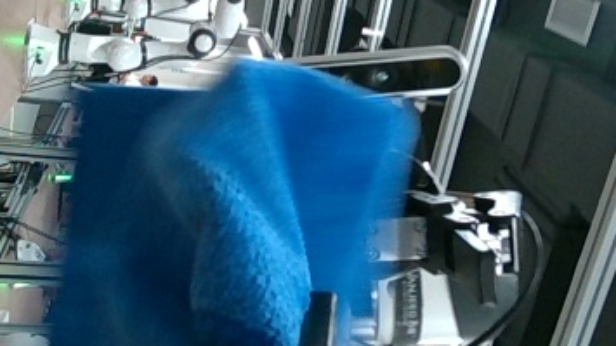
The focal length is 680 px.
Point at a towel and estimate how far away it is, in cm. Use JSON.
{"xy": [228, 202], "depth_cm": 13.9}
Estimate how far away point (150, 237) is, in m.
0.162
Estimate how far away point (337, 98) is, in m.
0.174
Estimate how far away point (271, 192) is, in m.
0.148
